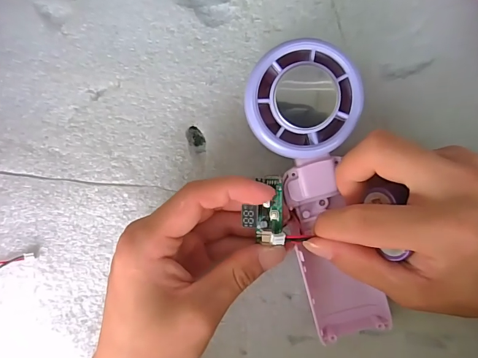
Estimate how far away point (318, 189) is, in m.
0.186
